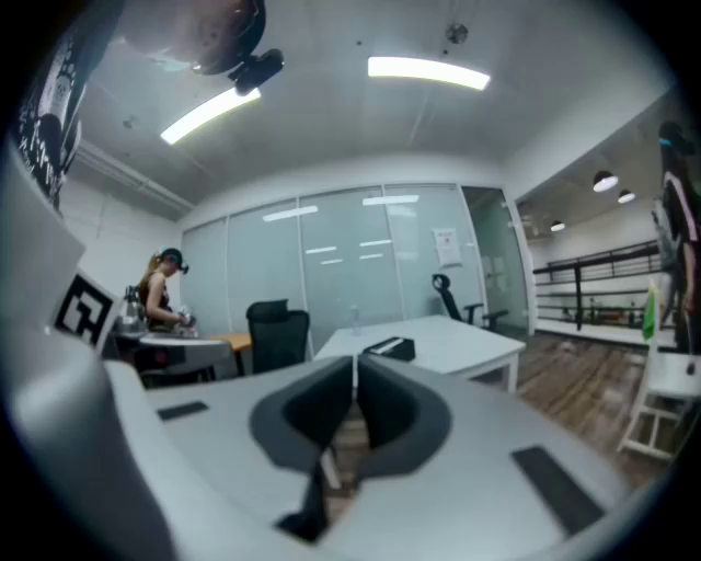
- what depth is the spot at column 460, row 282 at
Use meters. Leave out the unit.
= 1.787
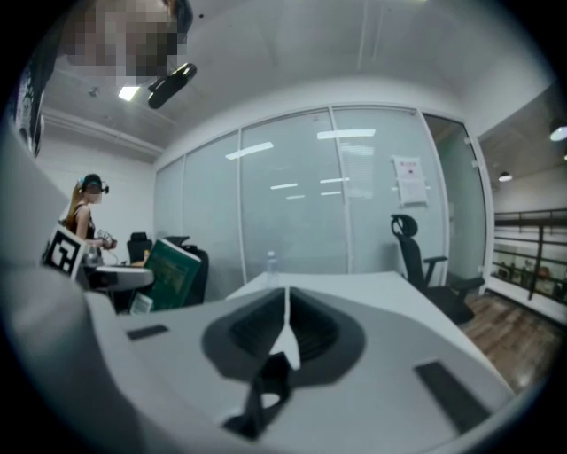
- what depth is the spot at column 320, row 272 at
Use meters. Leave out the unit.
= 1.184
